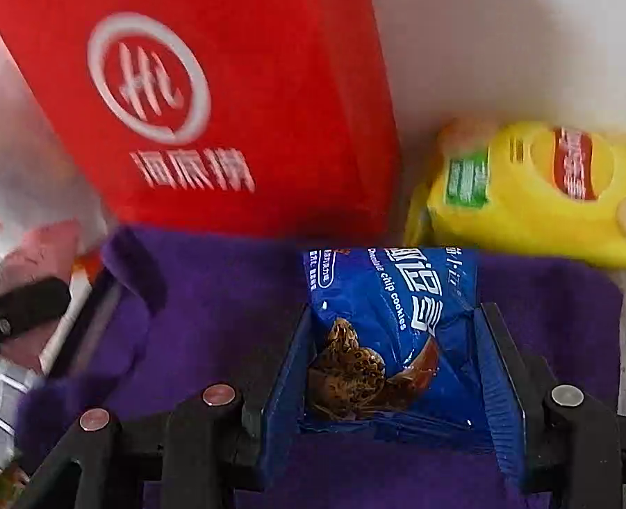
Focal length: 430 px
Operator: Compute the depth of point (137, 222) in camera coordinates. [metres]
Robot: That's 0.333 metres.
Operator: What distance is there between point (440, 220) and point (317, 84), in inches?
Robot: Looks like 4.6 inches.
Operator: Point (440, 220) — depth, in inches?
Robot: Point (440, 220) sits about 9.9 inches away.
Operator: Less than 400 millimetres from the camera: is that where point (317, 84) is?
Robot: Yep
